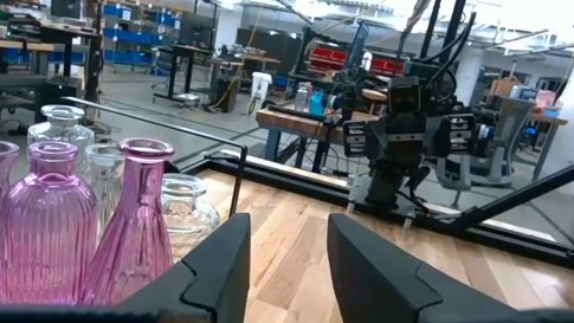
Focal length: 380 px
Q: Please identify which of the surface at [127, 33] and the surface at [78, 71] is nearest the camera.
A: surface at [78, 71]
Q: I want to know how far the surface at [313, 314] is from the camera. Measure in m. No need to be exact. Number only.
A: 0.4
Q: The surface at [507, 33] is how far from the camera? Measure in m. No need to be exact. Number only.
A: 5.0
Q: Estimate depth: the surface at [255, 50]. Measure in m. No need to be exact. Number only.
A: 5.3
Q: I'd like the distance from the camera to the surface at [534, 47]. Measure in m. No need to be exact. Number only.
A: 4.9
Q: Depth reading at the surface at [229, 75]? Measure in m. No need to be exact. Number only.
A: 5.5
